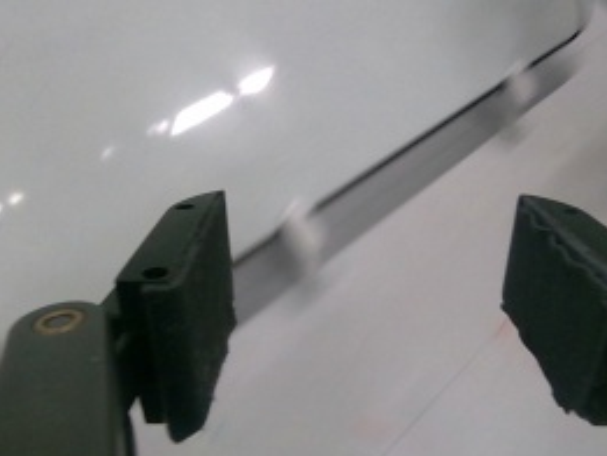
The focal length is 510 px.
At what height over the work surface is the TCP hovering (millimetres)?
105 mm
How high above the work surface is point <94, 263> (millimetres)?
47 mm
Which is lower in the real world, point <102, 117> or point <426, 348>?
Point <426, 348>
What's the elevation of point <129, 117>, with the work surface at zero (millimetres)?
72 mm
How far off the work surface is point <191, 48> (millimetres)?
81 mm
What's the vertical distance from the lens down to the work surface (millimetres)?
189 mm
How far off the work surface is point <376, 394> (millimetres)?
0 mm
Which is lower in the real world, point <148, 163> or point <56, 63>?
Point <148, 163>
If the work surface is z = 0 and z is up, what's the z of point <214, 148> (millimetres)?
57 mm
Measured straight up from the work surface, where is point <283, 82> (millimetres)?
64 mm
